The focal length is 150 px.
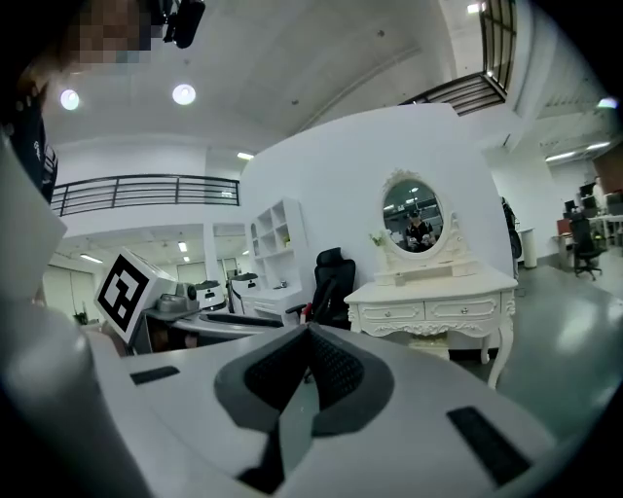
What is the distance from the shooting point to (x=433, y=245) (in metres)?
0.87

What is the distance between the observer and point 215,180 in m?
3.18

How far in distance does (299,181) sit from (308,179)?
6.37 inches

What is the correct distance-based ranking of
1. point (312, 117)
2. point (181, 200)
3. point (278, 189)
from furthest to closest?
point (312, 117) → point (181, 200) → point (278, 189)

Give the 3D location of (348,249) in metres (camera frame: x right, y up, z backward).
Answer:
(0.359, 0.017, -1.431)

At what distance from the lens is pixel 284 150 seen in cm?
202.3

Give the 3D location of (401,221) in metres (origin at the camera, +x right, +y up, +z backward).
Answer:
(0.713, 0.238, -1.052)

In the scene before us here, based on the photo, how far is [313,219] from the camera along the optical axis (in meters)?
1.72

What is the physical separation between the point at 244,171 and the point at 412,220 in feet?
11.59

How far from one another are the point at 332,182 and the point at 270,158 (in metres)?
1.58

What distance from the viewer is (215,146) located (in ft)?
11.31

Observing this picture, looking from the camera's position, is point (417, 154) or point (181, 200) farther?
point (181, 200)

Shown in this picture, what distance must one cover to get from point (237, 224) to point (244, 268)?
1.72 meters

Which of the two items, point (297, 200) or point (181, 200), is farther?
point (181, 200)

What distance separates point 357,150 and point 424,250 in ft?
3.57

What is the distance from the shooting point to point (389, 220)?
1.11 metres

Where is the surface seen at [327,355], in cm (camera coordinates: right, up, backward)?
(1.0, -6.5, -8.0)

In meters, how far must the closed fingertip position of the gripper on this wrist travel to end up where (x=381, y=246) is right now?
1.10

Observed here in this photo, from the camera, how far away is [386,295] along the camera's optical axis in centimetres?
82.4

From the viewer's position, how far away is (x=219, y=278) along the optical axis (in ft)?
8.82

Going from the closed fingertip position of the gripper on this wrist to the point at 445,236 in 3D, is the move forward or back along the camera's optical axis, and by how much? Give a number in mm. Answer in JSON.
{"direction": "forward", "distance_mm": 705}

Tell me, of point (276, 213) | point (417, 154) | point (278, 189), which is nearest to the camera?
point (417, 154)

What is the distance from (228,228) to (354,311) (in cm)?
349.7

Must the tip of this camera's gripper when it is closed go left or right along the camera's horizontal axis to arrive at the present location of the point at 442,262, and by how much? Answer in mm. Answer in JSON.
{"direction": "right", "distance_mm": 917}

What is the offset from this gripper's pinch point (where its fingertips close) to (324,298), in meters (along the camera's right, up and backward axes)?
(0.111, -0.326, -1.045)

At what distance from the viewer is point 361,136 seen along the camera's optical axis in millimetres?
1176
